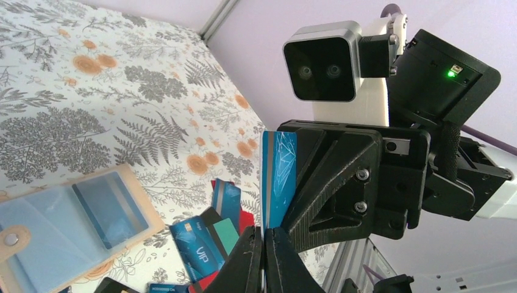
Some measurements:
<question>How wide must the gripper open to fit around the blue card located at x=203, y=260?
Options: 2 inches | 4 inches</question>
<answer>2 inches</answer>
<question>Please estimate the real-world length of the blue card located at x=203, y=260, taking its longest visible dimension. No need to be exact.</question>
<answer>3 inches</answer>
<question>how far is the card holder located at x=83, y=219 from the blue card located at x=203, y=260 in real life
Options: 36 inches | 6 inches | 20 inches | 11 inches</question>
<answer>6 inches</answer>
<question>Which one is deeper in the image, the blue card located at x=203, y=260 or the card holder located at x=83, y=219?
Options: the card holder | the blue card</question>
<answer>the blue card</answer>
